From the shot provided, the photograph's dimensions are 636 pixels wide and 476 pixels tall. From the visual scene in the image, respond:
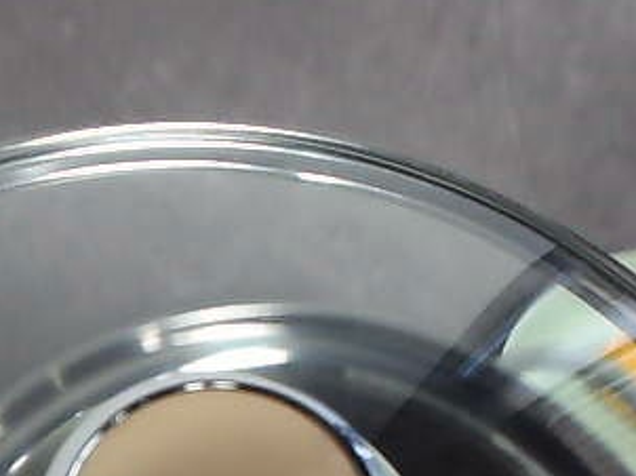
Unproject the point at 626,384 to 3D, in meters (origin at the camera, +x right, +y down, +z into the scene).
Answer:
(0.055, 0.026, 0.177)

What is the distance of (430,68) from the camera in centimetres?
61.7

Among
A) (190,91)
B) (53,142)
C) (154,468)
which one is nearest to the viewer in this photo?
(154,468)

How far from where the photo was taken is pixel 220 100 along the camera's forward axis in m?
0.588

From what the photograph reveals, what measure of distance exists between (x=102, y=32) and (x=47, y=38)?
0.116 ft

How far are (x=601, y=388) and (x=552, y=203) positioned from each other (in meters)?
0.384

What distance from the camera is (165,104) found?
58.4 centimetres

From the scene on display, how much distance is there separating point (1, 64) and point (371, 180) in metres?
0.466

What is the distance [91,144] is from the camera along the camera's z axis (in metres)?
0.181

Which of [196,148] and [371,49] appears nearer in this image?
[196,148]

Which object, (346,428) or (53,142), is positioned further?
(53,142)

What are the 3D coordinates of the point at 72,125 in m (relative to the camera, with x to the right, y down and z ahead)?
(-0.146, -0.067, 0.566)

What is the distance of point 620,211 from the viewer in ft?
1.801

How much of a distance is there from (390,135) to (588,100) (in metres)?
0.123

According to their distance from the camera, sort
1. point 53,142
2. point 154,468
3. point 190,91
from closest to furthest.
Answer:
point 154,468
point 53,142
point 190,91

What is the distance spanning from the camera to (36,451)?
173 millimetres

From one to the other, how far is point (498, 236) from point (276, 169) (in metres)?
0.044

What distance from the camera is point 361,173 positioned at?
0.191 meters

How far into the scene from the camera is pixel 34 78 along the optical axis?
0.590 metres

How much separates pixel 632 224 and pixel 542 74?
4.84 inches

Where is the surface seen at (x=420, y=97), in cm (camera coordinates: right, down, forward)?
(6.1, -8.4, 59.9)

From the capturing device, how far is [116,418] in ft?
0.348
